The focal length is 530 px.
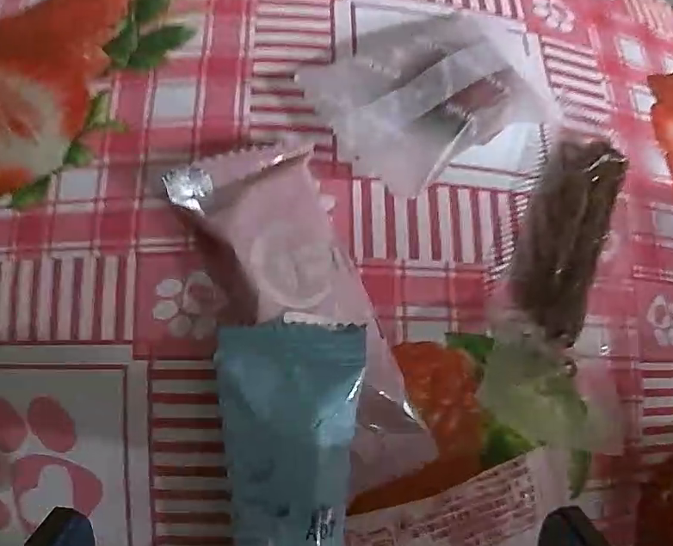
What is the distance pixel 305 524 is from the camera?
11.6 centimetres

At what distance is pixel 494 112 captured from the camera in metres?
0.151

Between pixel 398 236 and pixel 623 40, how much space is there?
0.440 feet

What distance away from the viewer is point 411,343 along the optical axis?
0.132 meters

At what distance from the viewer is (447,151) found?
0.476 ft

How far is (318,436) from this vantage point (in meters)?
0.121

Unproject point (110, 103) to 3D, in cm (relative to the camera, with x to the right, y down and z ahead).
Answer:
(-6.2, -5.0, 13.5)

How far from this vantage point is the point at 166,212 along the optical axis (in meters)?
0.131

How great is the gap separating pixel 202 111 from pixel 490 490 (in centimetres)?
12.7

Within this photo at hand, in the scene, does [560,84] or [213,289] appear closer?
[213,289]

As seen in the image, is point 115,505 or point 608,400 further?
point 608,400

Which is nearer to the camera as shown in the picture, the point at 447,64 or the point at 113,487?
the point at 113,487

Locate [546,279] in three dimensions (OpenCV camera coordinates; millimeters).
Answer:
(59, 0, 142)

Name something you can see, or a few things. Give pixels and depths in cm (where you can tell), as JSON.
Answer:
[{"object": "brown bar", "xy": [564, 244], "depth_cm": 14.6}, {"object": "pink packet", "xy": [280, 244], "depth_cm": 13.2}, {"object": "light blue packet", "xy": [292, 480], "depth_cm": 11.9}, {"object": "clear packet", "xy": [422, 98]}]

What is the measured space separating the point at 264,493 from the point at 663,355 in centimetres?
12.9

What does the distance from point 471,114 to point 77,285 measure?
11.9 centimetres

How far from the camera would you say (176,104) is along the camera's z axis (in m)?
0.137

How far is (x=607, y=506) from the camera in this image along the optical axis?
133 mm
